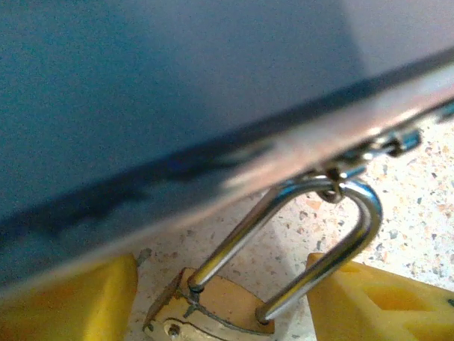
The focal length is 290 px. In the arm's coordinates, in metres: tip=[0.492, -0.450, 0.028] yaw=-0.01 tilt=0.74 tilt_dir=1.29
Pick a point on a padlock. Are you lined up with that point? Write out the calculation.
Padlock: pixel (219, 322)
Spot straight below the gripper: (218, 268)
Offset right in the image ≈ -0.004 m
Offset up in the image ≈ -0.012 m
Image right, in the arm's axes = (cos(yaw), sin(yaw)) = (cos(-0.01), sin(-0.01)) = (1.000, -0.010)
Image up, in the arm's axes = (-sin(yaw), cos(yaw)) = (0.010, 1.000)
Move = offset right · image right + offset up · image up = -0.004 · (1.000, -0.010) + (-0.012) · (0.010, 1.000) = (-0.004, -0.012) m
Goal = tip + move = (0.492, -0.450) + (-0.004, -0.012) = (0.488, -0.462) m
Length of the move = √((-0.004)² + (-0.012)²) = 0.013 m
Lined up (within 0.02 m)? 0.013 < 0.02, so yes
